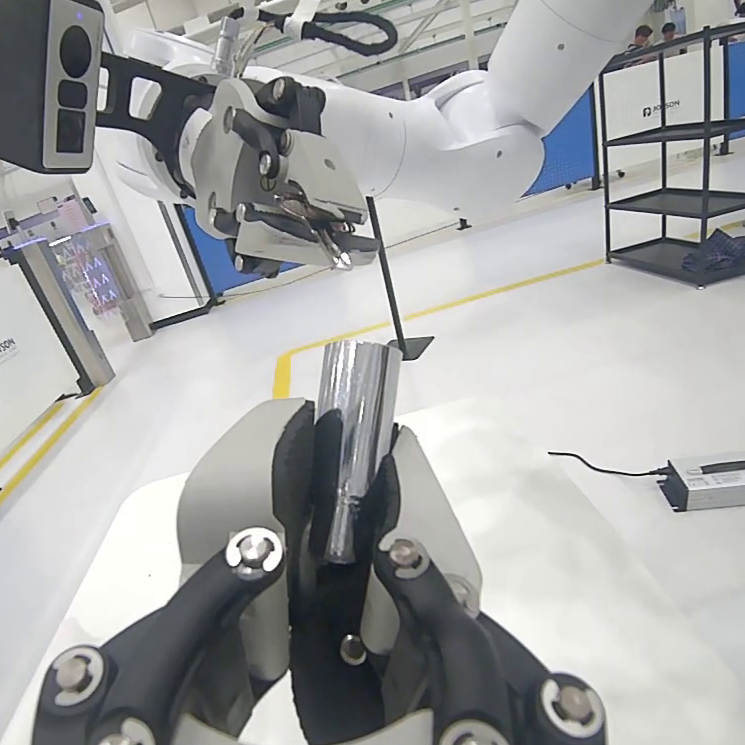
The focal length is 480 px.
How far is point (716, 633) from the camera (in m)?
0.58
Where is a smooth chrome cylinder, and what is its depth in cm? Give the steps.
Location: (359, 374)
Opposite edges: (338, 563), (363, 342)
Span in the image = √((363 − 338)² + (563 − 342)²) = 222 px
Actual span ≈ 5.0 cm
Distance from the camera = focal length × actual span / span in the image = 480 × 5.0 / 222 = 10.8 cm
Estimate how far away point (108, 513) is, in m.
2.07
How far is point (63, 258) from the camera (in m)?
4.50
